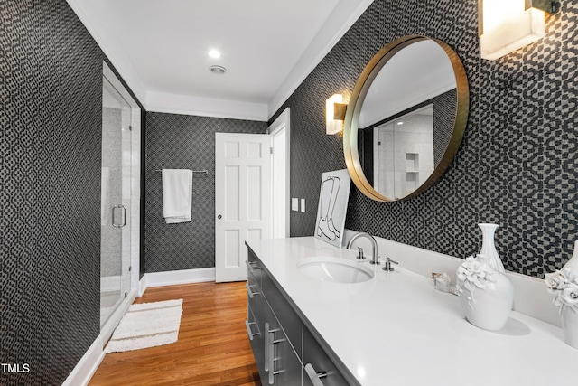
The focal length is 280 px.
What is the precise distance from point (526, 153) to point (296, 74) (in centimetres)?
227

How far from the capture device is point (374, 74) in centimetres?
150

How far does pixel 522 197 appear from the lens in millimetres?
845

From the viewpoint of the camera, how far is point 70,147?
1645 mm

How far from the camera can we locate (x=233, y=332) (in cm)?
242

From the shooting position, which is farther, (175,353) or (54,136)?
(175,353)

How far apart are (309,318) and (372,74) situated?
1.27m

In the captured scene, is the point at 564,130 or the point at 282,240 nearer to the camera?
the point at 564,130

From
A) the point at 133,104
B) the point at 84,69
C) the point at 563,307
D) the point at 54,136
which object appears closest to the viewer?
the point at 563,307

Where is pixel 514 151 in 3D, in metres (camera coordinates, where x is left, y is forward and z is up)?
(-0.69, 0.87, 0.13)

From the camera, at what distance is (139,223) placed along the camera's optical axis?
10.7 feet

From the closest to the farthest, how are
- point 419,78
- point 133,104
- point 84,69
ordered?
1. point 419,78
2. point 84,69
3. point 133,104

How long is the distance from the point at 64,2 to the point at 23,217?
3.90 ft

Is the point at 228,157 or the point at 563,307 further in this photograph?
the point at 228,157

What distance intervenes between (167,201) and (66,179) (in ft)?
6.64

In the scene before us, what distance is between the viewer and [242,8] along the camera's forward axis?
1.94m

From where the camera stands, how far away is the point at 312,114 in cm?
239

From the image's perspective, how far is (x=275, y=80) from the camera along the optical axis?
10.4ft

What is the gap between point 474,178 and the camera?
3.24 feet

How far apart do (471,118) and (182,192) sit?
332 cm

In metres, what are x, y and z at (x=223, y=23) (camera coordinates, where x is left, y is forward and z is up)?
(0.49, 2.12, 1.26)

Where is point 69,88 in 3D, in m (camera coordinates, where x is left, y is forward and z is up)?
(1.25, 1.63, 0.60)

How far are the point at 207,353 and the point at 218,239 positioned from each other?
1667 mm
